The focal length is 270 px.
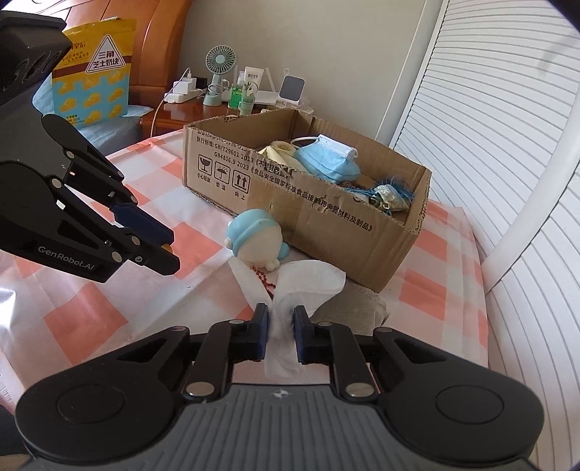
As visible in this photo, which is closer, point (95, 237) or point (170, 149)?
point (95, 237)

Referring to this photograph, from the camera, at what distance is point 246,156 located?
0.23 m

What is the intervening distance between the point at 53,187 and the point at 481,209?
1.977 ft

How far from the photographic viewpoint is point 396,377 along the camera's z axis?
6.2cm

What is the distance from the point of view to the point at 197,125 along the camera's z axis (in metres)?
0.27

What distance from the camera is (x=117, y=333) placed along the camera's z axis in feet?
0.52

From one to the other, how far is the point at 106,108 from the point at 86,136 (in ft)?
0.39

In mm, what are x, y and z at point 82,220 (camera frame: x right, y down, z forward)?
(-105, -15, 114)

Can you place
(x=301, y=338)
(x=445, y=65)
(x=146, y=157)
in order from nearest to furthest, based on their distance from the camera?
(x=301, y=338)
(x=146, y=157)
(x=445, y=65)

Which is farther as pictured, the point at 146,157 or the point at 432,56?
the point at 432,56

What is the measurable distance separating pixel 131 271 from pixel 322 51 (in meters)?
0.99

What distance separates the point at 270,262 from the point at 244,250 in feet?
0.08

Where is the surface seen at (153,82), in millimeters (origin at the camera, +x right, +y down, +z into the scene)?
(-428, -558, 714)

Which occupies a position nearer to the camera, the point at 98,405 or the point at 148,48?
the point at 98,405

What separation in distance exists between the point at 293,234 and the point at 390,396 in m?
0.21

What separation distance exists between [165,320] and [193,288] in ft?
0.12

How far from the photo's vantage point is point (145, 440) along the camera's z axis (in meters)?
0.04

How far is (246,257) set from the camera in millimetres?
214

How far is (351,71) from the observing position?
0.83 m

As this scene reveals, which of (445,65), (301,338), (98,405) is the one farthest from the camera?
(445,65)

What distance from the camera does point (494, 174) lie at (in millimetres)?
384

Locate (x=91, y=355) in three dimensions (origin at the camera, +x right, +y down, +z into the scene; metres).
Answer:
(-0.129, 0.073, 0.140)

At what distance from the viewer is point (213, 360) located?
0.224 ft
